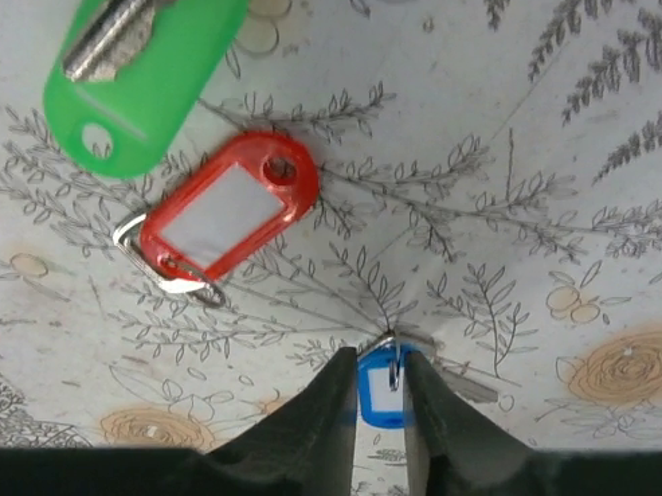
Planning a pinch grasp on the red tag at x=257, y=186: how wide is it? -> Approximately 2.1 centimetres.
So how far away from us is the red tag at x=257, y=186 in this picture? -> Depth: 11.1 centimetres.
I'm trying to figure out if the blue tag at x=382, y=406 or the bright green tag at x=143, y=105 is closer to the camera. Which? -> The bright green tag.
